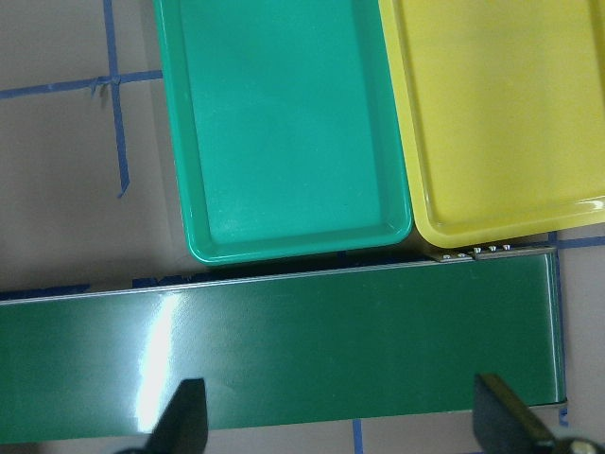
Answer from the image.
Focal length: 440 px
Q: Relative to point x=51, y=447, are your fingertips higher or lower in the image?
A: higher
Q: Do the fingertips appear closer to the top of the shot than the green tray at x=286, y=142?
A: no
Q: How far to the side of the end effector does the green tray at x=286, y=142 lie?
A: 3.3 centimeters left
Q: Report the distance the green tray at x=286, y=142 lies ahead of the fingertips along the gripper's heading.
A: 35.3 centimeters
